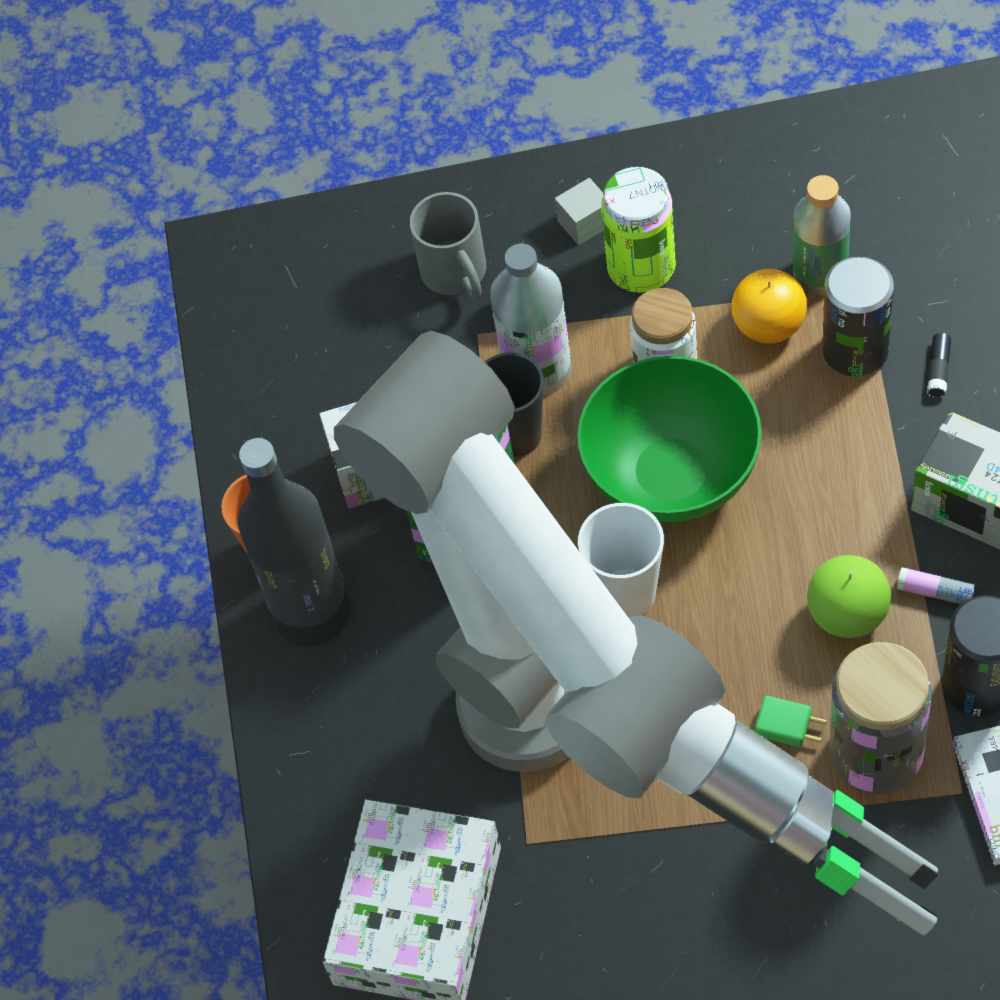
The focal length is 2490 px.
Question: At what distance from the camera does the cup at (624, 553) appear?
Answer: ~2.38 metres

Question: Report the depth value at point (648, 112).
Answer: ~3.60 metres

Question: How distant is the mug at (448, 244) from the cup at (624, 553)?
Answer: ~0.43 metres

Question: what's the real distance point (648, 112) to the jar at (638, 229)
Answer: ~1.17 metres

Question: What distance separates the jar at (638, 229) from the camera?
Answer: ~2.47 metres

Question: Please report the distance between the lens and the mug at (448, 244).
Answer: ~2.62 metres

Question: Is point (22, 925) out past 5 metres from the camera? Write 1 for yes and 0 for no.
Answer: 0

